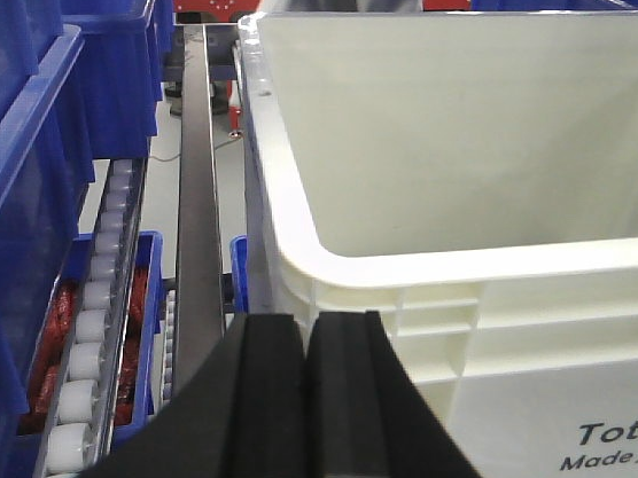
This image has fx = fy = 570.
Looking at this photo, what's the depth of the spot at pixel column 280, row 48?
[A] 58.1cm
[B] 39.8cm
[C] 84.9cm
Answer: [B] 39.8cm
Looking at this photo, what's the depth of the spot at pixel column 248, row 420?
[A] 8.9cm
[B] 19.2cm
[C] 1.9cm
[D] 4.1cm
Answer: [A] 8.9cm
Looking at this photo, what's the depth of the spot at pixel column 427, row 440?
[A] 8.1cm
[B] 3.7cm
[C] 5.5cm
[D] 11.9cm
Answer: [A] 8.1cm
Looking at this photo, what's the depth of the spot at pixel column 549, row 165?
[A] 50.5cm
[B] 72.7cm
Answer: [A] 50.5cm
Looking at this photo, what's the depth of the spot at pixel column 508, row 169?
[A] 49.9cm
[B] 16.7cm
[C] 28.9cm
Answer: [A] 49.9cm
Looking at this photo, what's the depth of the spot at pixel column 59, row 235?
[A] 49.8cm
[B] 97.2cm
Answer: [A] 49.8cm
